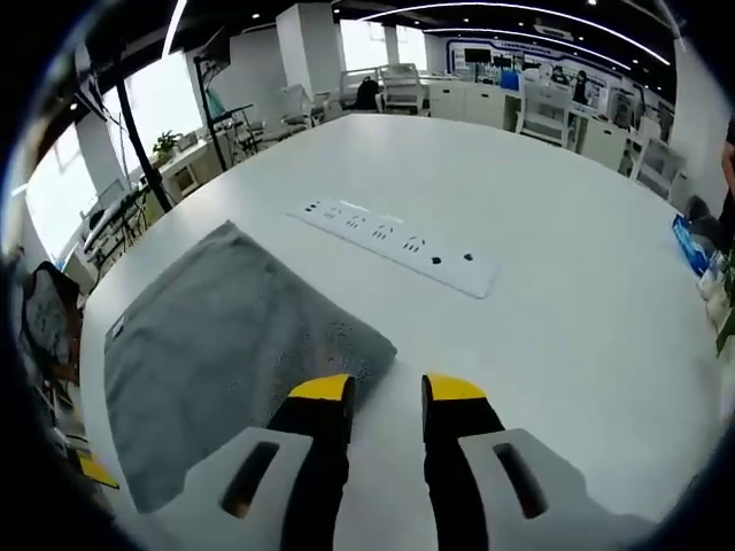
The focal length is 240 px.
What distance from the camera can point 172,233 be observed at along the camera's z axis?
0.38 meters

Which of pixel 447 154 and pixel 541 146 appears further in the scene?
pixel 541 146

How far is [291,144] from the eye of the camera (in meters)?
0.64

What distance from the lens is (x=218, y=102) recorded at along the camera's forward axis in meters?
1.11

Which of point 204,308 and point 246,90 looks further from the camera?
point 246,90

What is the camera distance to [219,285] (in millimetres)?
247

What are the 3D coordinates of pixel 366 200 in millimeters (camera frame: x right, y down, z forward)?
(-19, -96, 334)

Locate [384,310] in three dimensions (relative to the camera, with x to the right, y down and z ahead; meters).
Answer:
(0.003, 0.036, 0.206)

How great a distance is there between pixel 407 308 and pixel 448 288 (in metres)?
0.04

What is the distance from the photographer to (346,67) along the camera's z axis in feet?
12.07

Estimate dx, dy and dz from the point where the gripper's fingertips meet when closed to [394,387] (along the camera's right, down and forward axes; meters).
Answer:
(-0.002, 0.029, 0.031)

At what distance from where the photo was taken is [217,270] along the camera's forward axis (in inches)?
10.52

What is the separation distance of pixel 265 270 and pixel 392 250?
0.465ft

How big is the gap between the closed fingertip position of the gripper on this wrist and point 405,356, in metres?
0.05

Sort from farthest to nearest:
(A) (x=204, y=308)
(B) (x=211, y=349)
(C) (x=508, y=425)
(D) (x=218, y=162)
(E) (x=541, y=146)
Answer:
(D) (x=218, y=162) → (E) (x=541, y=146) → (A) (x=204, y=308) → (B) (x=211, y=349) → (C) (x=508, y=425)

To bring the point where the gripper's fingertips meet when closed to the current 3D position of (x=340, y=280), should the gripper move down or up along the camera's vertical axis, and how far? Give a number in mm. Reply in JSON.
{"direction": "up", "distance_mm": 44}

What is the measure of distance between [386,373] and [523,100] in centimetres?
240.1

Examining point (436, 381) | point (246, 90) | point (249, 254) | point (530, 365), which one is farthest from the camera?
point (246, 90)

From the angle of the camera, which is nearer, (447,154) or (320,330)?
(320,330)

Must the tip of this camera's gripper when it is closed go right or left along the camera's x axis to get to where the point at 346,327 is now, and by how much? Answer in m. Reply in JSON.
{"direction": "left", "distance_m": 0.038}

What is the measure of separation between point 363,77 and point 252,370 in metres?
2.97

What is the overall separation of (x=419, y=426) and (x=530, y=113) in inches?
94.96

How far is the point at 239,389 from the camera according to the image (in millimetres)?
159

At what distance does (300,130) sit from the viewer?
2.48 m

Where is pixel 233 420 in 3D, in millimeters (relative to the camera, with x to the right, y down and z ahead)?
(-117, 121, 139)

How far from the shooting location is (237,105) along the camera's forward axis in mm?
2988

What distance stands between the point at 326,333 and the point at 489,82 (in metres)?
5.88
